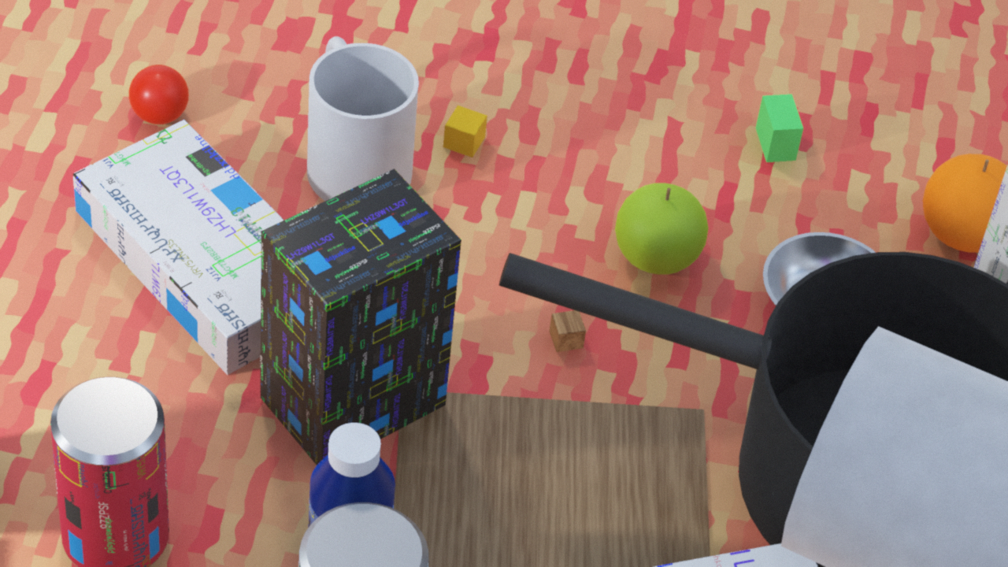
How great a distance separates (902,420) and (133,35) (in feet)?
3.343

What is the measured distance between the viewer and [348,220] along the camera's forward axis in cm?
149.0

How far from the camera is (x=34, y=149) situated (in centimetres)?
173.5

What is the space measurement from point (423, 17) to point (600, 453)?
0.430m

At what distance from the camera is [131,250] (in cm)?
164.9

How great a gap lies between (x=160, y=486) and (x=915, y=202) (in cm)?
61.7

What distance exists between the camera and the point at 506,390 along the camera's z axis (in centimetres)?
162.2

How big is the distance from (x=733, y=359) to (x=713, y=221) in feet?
0.787

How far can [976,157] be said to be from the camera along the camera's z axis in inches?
67.51

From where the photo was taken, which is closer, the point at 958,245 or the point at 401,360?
the point at 401,360

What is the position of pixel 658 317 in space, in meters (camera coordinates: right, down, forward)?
(0.096, 0.021, 1.509)

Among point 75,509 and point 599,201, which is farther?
point 599,201

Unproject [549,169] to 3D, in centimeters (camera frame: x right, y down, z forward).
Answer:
(3.3, -8.2, 176.2)

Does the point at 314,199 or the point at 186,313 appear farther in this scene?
the point at 314,199

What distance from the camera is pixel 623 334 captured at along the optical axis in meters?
1.663

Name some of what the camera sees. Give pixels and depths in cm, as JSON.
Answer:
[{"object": "block", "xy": [779, 127], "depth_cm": 176.1}, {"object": "can", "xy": [111, 473], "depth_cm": 141.7}]

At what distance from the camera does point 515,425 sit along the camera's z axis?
1.602 meters

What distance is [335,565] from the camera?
1.384 m
